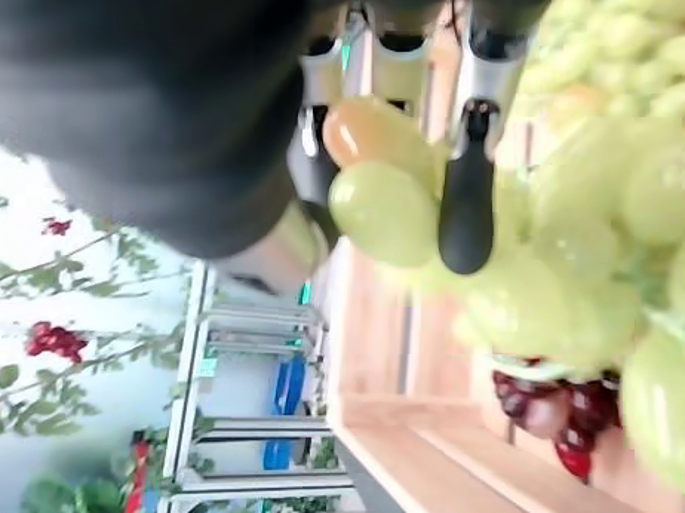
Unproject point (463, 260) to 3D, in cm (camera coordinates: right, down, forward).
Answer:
(2.8, 0.1, 11.0)

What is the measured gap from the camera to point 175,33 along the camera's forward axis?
0.049 meters

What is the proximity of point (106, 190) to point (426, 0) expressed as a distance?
54mm

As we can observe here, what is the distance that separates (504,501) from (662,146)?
222mm

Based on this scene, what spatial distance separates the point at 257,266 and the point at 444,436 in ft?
1.124

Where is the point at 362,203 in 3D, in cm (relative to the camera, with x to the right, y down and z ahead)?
(0.5, -1.2, 11.0)

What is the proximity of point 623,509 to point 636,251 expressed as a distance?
0.710ft

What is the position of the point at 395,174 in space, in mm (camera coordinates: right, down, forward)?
(12, -19, 112)

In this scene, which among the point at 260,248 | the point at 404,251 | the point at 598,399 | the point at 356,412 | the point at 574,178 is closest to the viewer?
the point at 260,248

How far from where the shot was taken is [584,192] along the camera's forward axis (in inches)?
5.30

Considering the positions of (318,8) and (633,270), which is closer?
(318,8)

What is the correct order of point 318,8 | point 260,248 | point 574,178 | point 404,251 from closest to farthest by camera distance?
point 318,8 < point 260,248 < point 404,251 < point 574,178

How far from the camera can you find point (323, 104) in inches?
5.37

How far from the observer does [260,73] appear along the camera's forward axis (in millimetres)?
59

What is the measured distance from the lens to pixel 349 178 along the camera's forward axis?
0.111 metres

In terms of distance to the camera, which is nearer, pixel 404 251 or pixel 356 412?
pixel 404 251

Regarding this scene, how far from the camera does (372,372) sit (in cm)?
43.1

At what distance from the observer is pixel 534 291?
0.425 feet

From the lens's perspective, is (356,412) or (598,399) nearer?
(598,399)

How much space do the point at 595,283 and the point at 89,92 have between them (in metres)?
0.132

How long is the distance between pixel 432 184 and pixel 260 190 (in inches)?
2.15

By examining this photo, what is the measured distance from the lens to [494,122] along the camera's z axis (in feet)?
0.357

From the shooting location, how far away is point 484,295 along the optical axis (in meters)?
0.128
